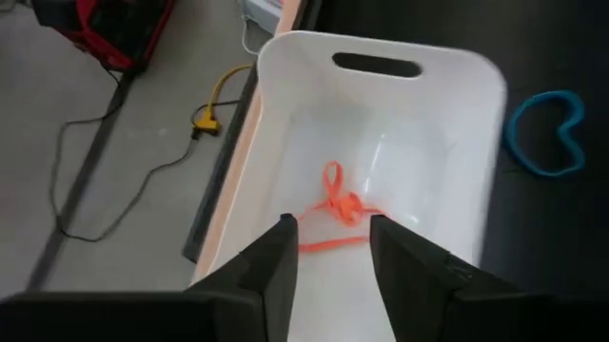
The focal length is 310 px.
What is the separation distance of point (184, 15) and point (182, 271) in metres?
1.12

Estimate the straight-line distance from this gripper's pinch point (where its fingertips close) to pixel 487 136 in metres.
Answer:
0.10

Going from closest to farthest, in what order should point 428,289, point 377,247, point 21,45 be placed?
point 428,289 < point 377,247 < point 21,45

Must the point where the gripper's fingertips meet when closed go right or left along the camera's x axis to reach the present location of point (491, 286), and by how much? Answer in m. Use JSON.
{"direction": "right", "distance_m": 0.026}

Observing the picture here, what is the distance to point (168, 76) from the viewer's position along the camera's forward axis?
1330 mm

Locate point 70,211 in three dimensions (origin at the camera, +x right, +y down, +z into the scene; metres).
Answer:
(-0.986, 0.157, 1.272)

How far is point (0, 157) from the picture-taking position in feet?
4.62

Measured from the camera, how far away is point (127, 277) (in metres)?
1.16

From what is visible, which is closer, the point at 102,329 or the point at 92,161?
the point at 102,329

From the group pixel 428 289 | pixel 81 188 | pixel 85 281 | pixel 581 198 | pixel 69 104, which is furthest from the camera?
pixel 69 104

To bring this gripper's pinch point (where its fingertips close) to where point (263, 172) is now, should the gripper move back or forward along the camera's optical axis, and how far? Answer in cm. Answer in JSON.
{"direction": "forward", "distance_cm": 9.5}

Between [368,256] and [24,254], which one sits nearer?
[368,256]

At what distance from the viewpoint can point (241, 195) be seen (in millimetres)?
187

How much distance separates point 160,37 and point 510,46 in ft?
4.95

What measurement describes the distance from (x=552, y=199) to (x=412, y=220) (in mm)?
95

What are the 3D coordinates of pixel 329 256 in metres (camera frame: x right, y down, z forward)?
(0.016, 0.060, 0.220)

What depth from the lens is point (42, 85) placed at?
1464 mm

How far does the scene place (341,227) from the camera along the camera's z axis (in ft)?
0.73

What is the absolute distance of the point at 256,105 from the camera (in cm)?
20.9

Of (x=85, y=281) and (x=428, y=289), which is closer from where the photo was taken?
(x=428, y=289)

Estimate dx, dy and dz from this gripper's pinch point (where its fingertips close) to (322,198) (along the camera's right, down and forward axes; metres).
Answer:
(0.001, -0.001, 0.120)

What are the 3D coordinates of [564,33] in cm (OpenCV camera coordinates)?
(19.6, -10.7, 23.3)

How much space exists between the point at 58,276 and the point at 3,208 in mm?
450

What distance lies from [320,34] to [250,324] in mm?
165

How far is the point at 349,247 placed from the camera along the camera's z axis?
22.0 cm

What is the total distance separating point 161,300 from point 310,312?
0.20 m

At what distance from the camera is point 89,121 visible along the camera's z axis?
1360mm
